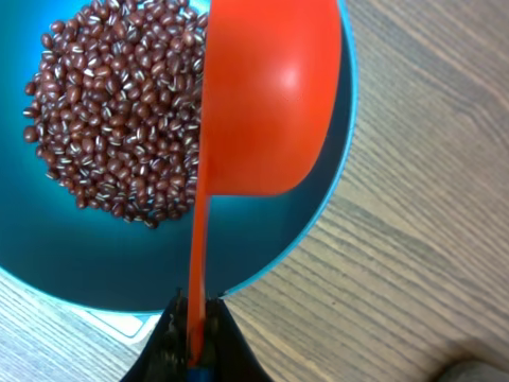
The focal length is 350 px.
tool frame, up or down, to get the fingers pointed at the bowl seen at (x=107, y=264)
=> down
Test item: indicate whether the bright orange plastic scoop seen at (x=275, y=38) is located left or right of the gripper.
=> right
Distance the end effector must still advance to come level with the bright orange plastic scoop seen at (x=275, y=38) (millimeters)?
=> 23 millimeters
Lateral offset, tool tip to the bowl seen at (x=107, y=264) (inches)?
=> 1.8 inches left
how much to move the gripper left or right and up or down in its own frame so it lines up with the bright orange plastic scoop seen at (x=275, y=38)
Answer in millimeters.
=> 18 millimeters right / 70 millimeters up
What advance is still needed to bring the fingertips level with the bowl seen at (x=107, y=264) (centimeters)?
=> 6.0 centimeters
